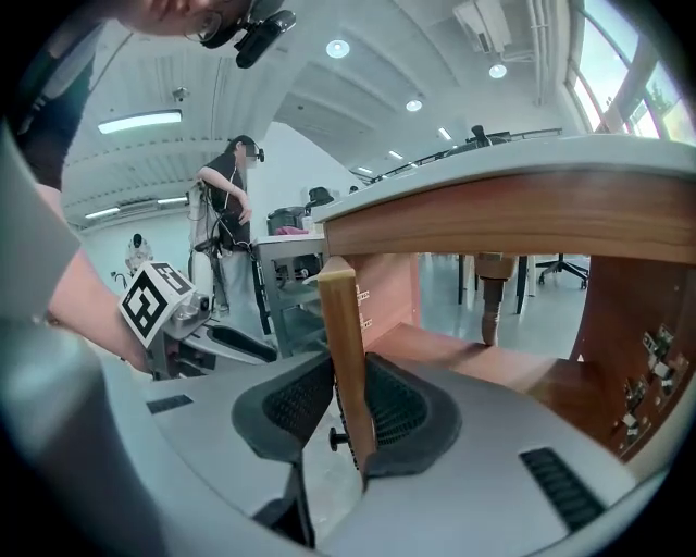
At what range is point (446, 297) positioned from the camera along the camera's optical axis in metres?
1.036

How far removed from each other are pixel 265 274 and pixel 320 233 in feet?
1.315

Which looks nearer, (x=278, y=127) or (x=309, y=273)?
(x=309, y=273)

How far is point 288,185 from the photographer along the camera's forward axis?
126.94 inches

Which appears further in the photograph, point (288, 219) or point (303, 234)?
point (288, 219)

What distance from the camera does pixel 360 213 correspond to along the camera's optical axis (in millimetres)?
263

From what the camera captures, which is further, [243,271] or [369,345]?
[243,271]

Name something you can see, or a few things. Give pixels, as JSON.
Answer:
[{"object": "small dark knob", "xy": [336, 438]}]

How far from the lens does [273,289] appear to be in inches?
31.98

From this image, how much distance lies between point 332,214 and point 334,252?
0.079 m

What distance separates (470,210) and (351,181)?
5.279 metres

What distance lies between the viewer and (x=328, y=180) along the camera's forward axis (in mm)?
4053

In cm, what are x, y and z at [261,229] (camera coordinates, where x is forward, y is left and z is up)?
(270.8, 157.2, 78.5)

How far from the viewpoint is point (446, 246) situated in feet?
0.562

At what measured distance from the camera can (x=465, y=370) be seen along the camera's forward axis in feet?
0.931

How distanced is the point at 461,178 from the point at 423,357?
1.259 ft

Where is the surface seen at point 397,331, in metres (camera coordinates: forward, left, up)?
(0.489, -0.153, -0.185)

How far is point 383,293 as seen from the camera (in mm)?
461
